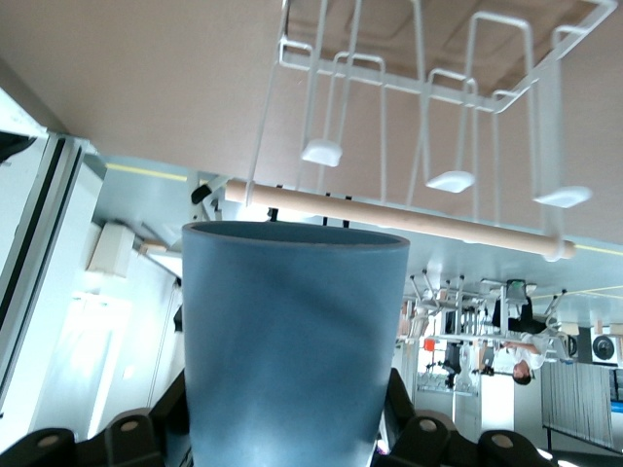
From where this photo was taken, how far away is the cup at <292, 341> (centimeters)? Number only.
9.8
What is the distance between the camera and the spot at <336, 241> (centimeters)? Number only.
15.5
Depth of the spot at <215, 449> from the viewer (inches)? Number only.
4.3
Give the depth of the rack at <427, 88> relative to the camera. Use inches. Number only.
14.0
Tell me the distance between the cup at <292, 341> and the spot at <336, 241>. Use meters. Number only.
0.064
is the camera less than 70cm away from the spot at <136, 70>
Yes.
